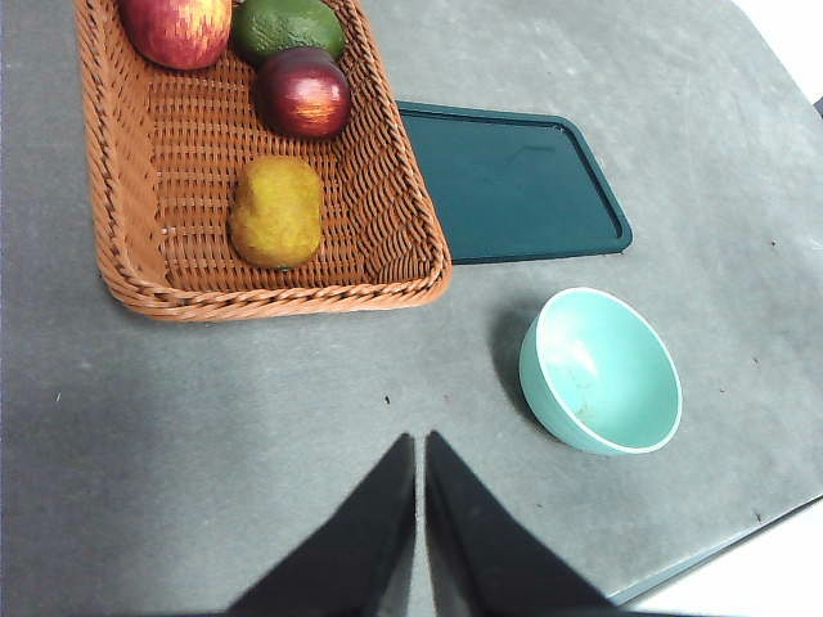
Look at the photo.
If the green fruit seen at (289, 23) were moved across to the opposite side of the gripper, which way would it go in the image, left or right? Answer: Right
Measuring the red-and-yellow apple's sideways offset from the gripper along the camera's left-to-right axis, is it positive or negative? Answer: Negative
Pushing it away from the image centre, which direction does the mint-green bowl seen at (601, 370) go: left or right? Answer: Right
